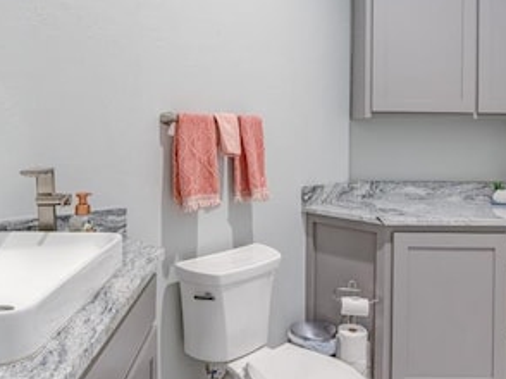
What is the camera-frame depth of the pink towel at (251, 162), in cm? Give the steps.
Opposite edges: (247, 114), (251, 200)
Real size across the view ≈ 33.0 cm
Size in pixels = sqrt((251 - 247)^2 + (200 - 114)^2) = 86 px
Focal length ≈ 500 px
Distance from the camera = focal length * real size / size in pixels = 500 * 33.0 / 86 = 191.9 cm
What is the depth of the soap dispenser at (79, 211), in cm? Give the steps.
Opposite edges: (80, 191), (81, 231)
Real size across the view ≈ 11.4 cm
Size in pixels = sqrt((81 - 80)^2 + (231 - 191)^2) = 40 px
Distance from the camera = focal length * real size / size in pixels = 500 * 11.4 / 40 = 142.5 cm
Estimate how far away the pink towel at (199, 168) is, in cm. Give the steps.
Opposite edges: (193, 113), (197, 211)
Real size across the view ≈ 34.2 cm
Size in pixels = sqrt((197 - 193)^2 + (211 - 113)^2) = 98 px
Distance from the camera = focal length * real size / size in pixels = 500 * 34.2 / 98 = 174.5 cm
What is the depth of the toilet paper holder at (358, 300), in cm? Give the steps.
Opposite edges: (353, 279), (353, 323)
Real size across the view ≈ 18.8 cm
Size in pixels = 323 - 279 = 44 px
Distance from the camera = focal length * real size / size in pixels = 500 * 18.8 / 44 = 213.6 cm
